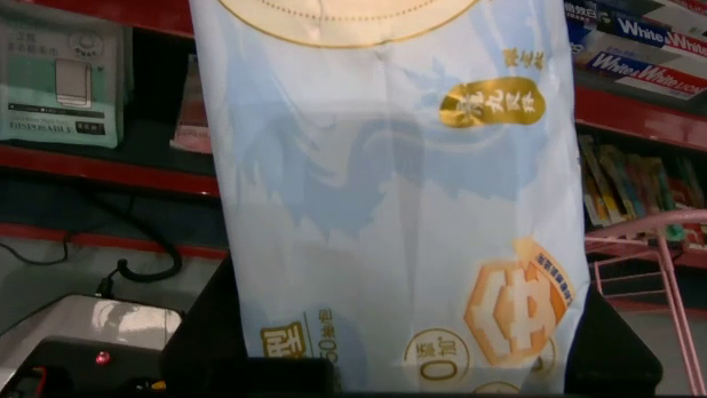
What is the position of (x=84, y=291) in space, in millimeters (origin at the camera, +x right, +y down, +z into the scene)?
(-744, 254, 1024)

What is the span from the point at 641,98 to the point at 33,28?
0.897 m

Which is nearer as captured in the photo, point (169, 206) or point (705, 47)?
point (705, 47)

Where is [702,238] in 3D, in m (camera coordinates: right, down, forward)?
(0.870, 0.098, 0.918)

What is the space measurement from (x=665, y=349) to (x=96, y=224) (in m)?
1.860

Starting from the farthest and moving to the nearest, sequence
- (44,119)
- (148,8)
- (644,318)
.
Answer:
(644,318)
(44,119)
(148,8)

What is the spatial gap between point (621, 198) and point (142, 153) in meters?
1.049

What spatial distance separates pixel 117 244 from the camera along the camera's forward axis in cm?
104.0

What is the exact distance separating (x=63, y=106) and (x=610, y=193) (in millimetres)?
1141

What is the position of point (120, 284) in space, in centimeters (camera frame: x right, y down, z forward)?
(-65.7, 24.1, 104.8)

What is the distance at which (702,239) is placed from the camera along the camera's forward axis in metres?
0.916

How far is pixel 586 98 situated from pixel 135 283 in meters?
1.143

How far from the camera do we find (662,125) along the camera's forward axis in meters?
0.447

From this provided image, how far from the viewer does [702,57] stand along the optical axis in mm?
389

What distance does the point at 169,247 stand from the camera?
41.17 inches

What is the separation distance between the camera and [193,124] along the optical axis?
27.55 inches

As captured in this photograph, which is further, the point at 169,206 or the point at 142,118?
the point at 169,206

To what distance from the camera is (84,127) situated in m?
0.650

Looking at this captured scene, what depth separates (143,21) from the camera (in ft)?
1.106

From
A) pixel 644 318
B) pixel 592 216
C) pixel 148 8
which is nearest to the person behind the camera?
pixel 148 8

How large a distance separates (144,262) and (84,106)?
0.565 m

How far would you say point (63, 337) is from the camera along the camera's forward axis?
839mm

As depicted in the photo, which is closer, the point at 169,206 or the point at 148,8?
the point at 148,8
